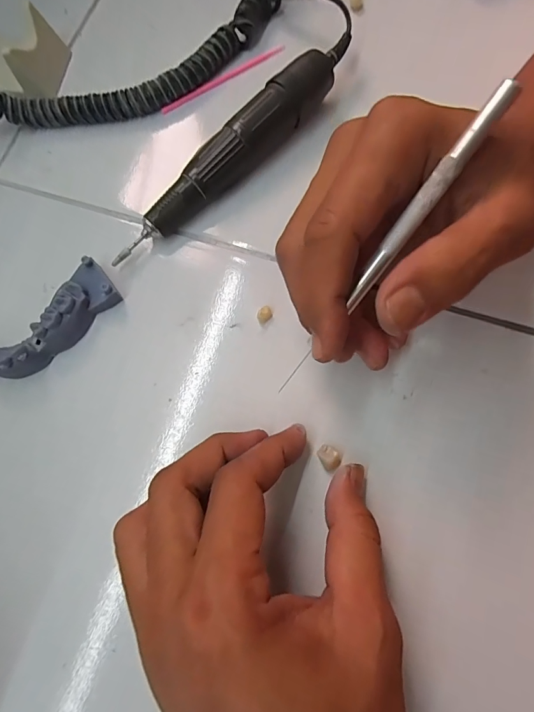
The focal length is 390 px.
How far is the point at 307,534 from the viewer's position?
0.613ft

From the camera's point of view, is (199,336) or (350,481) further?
(199,336)

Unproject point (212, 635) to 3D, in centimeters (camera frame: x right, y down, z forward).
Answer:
(-1.7, 8.6, 12.0)

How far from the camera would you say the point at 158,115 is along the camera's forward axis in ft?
0.84

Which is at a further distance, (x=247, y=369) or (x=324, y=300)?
(x=247, y=369)

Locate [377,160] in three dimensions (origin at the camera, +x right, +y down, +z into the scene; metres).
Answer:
(0.040, -0.070, 0.139)

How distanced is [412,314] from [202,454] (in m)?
0.11

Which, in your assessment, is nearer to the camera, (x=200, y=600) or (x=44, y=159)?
(x=200, y=600)

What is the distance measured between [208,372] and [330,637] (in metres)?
0.13

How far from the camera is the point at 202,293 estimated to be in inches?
8.84

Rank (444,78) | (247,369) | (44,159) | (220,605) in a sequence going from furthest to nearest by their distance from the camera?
(444,78), (44,159), (247,369), (220,605)

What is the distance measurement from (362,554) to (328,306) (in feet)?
0.33

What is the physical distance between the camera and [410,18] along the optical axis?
0.31 m

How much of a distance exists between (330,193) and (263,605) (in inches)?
5.76

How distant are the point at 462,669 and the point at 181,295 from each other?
0.23m

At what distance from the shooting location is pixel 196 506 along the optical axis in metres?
0.16

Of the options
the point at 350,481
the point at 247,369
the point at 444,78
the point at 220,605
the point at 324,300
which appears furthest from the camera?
the point at 444,78

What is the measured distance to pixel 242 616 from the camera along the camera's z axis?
0.12 metres

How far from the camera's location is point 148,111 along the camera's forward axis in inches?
9.92

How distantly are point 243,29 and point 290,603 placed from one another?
330 millimetres

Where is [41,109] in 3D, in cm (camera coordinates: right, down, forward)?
(-14.1, -15.5, 24.3)

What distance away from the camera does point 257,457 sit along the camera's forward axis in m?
0.16

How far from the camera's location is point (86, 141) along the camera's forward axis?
10.02 inches
